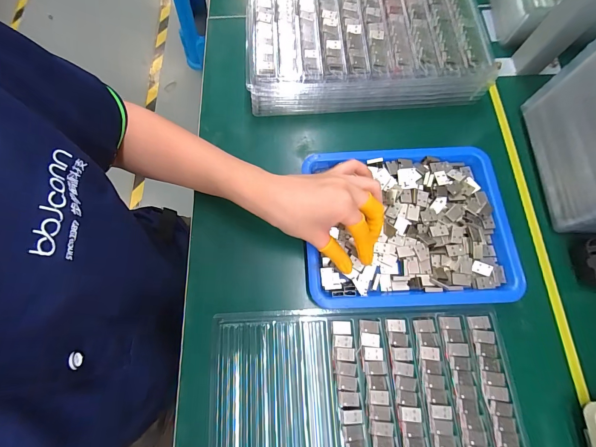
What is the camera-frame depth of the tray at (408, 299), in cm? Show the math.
Edges: (305, 245), (516, 245)
Physical span parallel to the image plane ≈ 23.6 cm
Span in the image = 516 − 305 = 211 px
Focal length ≈ 310 px
Depth = focal length × physical span ÷ span in the image = 310 × 23.6 ÷ 211 = 34.7 cm
